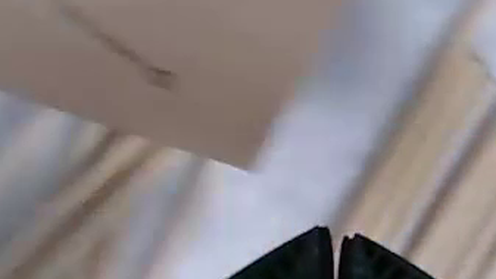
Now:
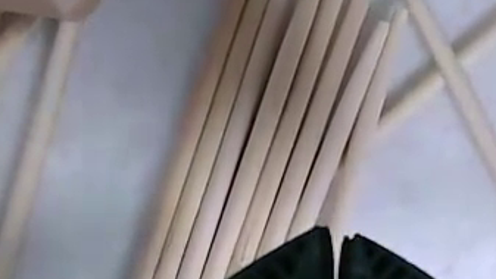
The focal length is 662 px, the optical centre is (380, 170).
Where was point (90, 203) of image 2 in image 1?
out of view
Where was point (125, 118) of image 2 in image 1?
[272, 238]
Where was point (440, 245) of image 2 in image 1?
out of view
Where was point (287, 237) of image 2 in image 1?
out of view
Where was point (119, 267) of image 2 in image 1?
out of view
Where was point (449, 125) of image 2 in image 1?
out of view
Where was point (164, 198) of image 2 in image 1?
out of view
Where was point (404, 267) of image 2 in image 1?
on the gripper
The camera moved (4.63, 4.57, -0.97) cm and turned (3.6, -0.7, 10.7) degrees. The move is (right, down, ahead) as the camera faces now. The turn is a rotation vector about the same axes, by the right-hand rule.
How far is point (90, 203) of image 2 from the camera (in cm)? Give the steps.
In image 1: out of view, so can't triangulate
Depth by eye ~ 17.4 cm
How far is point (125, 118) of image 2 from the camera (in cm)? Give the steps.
In image 1: (272, 238)
Lens distortion: small
With the camera's turn undone = (272, 238) rotated by (-3.6, 0.7, -10.7) degrees = (298, 298)
Parallax in y = 298 - 118 = 180 px
Pixels from centre = 298 - 170 = 128 px
Depth = (focal length * move down - pixels from centre * move ahead) / parallax = (662 * 4.57 - 128 * (-0.97)) / 180 = (3025.34 - (-124.16)) / 180 = 3149.5 / 180 = 17.5 cm
